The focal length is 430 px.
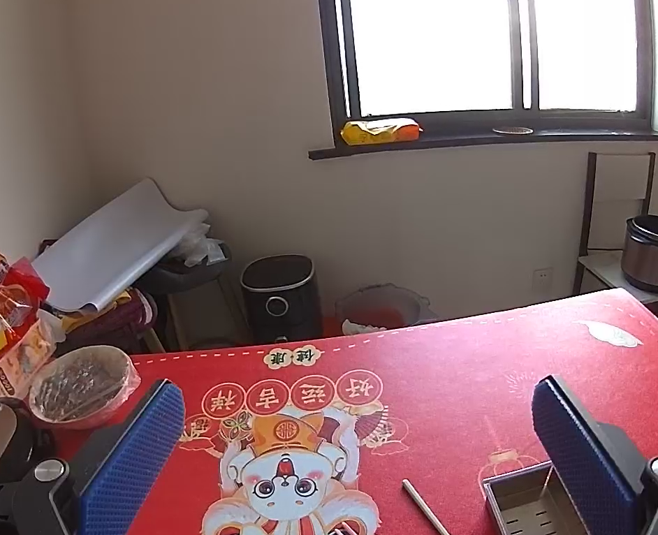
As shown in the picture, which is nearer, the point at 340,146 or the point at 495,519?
the point at 495,519

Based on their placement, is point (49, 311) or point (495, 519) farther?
point (49, 311)

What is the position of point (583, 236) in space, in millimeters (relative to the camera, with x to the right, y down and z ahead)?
(1005, -119, 1491)

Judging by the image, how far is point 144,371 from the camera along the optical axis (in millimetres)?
731

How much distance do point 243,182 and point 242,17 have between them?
0.535m

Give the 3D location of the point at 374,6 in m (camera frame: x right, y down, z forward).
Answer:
(0.142, -0.866, 1.238)

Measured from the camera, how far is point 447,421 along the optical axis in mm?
560

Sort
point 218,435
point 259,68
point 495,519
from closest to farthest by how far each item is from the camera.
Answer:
point 495,519
point 218,435
point 259,68

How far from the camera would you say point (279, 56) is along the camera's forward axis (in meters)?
1.203

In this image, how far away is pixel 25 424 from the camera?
53.4 cm

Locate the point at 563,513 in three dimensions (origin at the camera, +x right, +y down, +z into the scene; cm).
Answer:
(26.4, 28.7, 38.2)

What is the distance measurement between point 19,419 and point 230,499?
384 mm

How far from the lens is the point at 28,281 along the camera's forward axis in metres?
0.732

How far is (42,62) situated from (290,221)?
978 millimetres

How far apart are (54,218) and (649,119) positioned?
7.471 ft

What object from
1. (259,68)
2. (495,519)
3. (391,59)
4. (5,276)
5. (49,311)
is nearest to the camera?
(495,519)

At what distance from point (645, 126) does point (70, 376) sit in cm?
211.1

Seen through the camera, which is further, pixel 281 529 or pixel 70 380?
pixel 70 380

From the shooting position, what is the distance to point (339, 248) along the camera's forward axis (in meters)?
1.461

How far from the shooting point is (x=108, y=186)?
1337 mm

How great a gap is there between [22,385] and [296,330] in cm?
82.3

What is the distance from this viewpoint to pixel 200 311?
57.72 inches

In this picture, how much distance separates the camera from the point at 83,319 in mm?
854
